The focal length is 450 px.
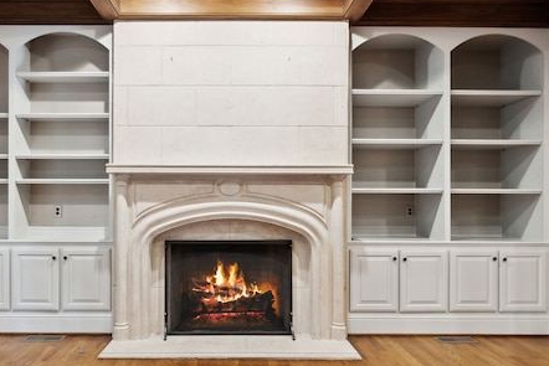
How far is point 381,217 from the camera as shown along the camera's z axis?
14.0 ft

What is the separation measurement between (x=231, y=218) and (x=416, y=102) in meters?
2.02

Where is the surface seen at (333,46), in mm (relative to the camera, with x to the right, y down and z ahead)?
(460, -1088, 3714)

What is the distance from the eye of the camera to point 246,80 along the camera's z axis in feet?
11.9

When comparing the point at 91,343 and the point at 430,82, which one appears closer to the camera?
the point at 91,343

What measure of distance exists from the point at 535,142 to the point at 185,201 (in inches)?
118

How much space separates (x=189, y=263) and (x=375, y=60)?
8.39 feet

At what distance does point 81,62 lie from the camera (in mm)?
3995

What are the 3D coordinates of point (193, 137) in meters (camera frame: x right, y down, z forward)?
(-0.65, -0.36, 3.54)

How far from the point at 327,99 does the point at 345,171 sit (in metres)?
0.60

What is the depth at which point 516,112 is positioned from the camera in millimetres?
4278

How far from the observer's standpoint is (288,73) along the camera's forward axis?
3.66 m

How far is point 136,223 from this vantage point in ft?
11.3

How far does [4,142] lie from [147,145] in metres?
1.52

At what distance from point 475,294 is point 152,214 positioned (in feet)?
9.17

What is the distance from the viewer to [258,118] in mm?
3609

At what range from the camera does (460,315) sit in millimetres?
3913

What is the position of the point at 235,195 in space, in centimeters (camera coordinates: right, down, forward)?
(-32, 10, 355)

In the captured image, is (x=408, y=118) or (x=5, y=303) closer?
(x=5, y=303)

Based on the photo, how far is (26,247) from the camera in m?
3.57

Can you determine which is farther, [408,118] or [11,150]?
[408,118]
